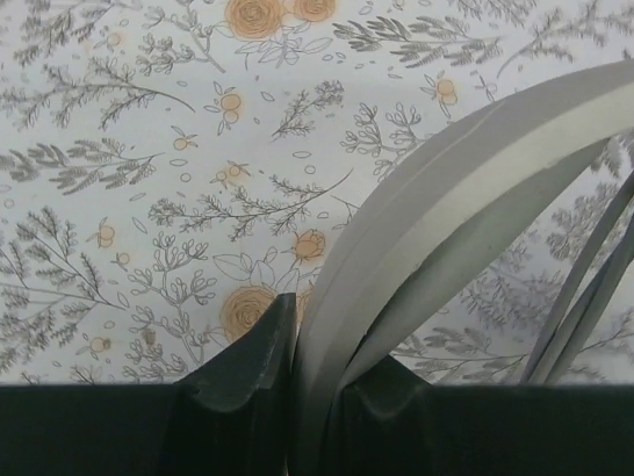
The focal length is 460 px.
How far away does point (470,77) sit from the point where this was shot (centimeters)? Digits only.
29.7
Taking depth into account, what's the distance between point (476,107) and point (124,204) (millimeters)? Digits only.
233
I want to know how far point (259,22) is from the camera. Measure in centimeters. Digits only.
30.8
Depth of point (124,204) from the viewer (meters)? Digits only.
0.290
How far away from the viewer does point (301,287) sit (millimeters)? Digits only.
276
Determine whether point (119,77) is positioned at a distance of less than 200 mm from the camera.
No
